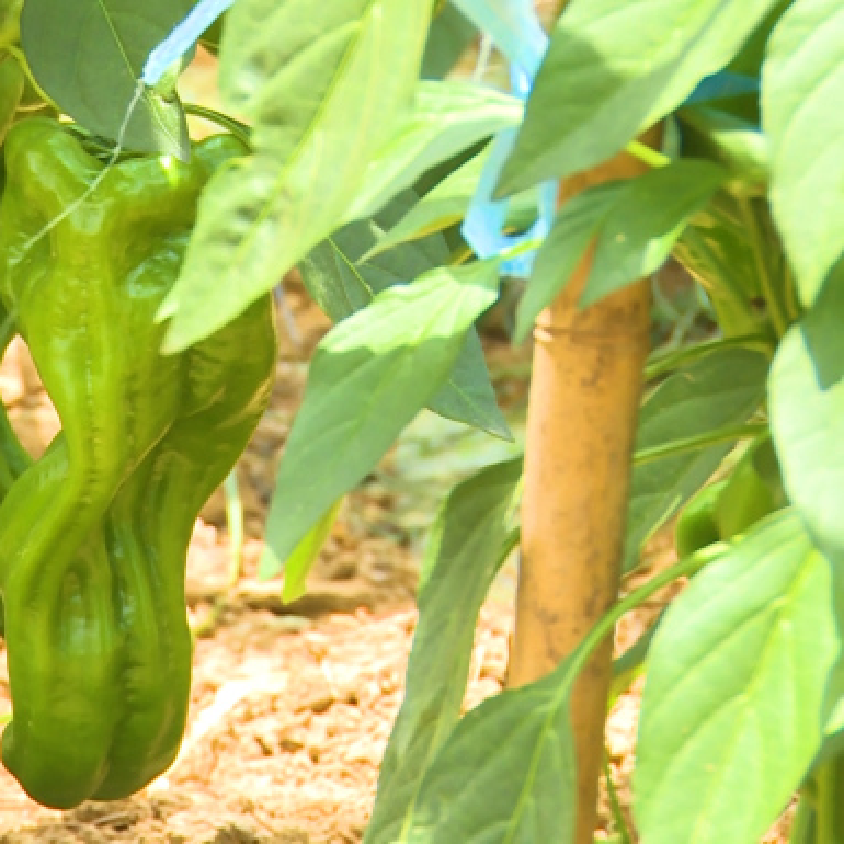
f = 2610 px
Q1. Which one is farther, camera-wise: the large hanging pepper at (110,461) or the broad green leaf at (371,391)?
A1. The large hanging pepper.

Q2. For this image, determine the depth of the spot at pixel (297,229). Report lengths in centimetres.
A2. Around 48.4 cm.

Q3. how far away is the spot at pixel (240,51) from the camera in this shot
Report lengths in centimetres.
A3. Around 49.2 cm.

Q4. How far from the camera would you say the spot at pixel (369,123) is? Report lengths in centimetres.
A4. Around 48.3 cm.

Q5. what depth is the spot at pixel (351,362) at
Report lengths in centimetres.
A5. Around 56.8 cm.

